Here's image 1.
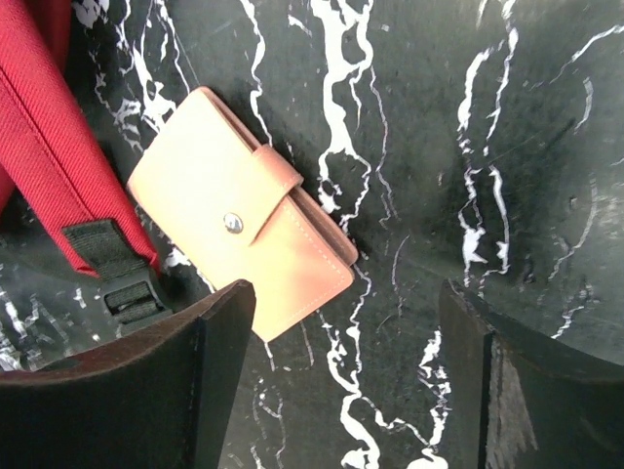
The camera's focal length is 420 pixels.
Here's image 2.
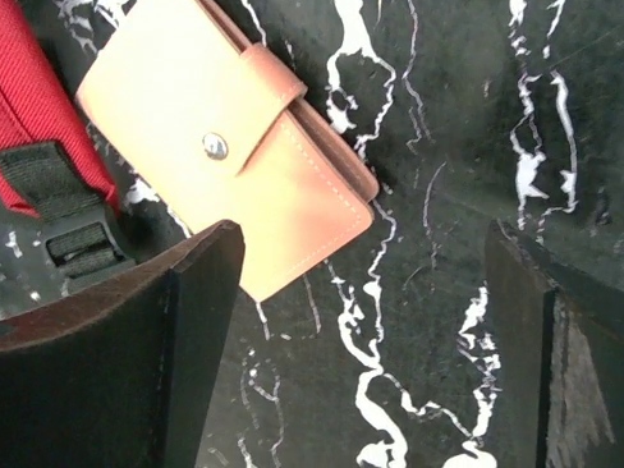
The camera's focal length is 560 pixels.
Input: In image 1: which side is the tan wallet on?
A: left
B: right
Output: A
